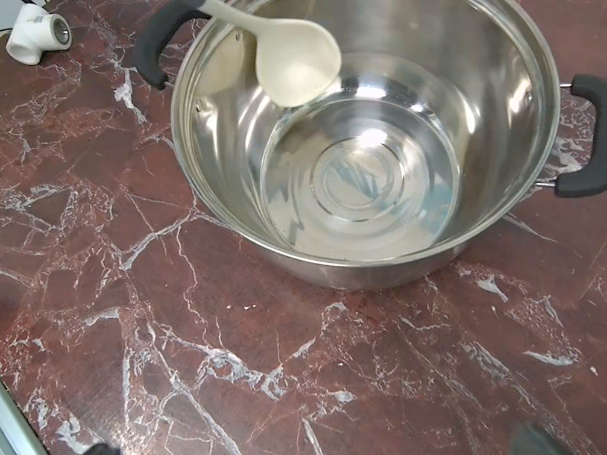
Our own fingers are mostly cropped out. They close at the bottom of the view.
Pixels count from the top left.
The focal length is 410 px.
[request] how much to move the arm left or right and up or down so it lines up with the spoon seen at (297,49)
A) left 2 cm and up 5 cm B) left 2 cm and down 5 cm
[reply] A)
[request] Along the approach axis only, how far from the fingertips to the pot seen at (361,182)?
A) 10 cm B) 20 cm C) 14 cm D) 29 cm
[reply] D)
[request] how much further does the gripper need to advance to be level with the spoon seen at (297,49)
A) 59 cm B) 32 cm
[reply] B)
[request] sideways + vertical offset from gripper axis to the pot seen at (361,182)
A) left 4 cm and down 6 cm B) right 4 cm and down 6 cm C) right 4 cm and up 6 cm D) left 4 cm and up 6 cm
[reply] B)
